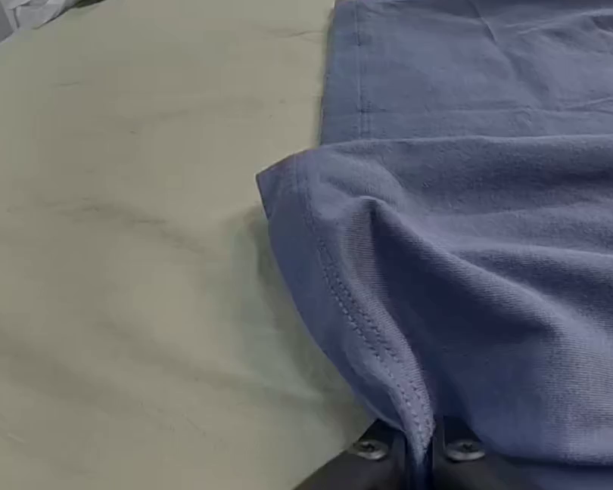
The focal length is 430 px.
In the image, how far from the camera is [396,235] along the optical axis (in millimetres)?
117

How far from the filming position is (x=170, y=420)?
0.384ft

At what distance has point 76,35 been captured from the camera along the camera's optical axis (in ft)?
1.40

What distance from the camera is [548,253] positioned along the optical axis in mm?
109

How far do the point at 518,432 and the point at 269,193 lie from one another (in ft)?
0.35

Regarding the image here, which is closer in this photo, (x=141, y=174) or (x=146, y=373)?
(x=146, y=373)

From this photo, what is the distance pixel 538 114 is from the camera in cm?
15.8

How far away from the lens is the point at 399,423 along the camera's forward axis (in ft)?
0.31

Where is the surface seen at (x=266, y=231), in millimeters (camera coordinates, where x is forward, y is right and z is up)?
(153, -14, 5)

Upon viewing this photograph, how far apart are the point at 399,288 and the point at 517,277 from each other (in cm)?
3.3

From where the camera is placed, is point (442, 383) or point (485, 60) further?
point (485, 60)

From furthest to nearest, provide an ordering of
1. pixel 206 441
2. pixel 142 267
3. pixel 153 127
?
pixel 153 127 > pixel 142 267 > pixel 206 441

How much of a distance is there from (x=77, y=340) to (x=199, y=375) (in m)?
0.06

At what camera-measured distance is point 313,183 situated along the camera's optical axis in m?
0.14

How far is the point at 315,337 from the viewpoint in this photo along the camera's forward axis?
0.12 m

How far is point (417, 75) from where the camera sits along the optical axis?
0.19m

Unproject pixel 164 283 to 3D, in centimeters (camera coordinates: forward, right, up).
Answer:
(15.0, -5.1, -1.3)

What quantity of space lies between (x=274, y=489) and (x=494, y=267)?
3.32 inches

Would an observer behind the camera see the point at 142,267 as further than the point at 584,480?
Yes

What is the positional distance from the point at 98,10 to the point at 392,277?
58.2cm

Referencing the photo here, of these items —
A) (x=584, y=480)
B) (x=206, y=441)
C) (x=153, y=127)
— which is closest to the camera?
(x=584, y=480)

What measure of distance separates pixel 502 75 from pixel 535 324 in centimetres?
14.2

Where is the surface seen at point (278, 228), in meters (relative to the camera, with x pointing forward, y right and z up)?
(0.137, -0.009, 0.005)
